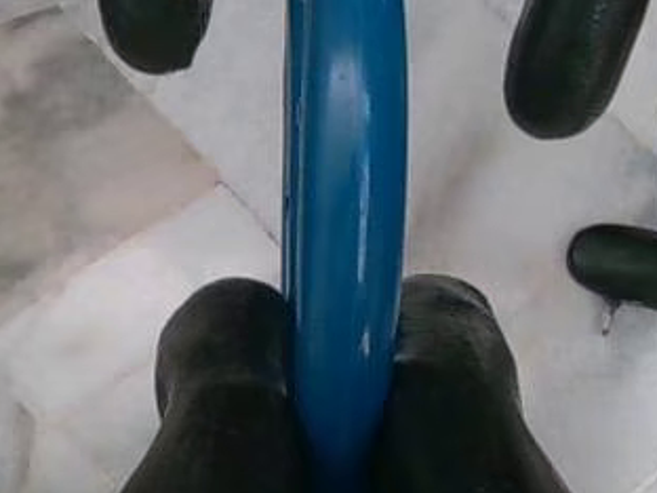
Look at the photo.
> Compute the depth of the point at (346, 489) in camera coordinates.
2.7 in
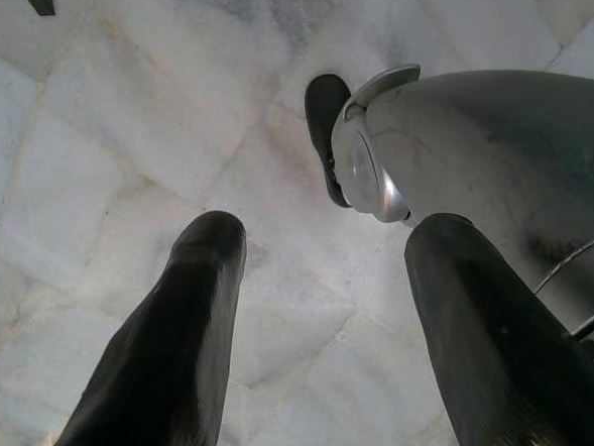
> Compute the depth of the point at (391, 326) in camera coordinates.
26.2 in
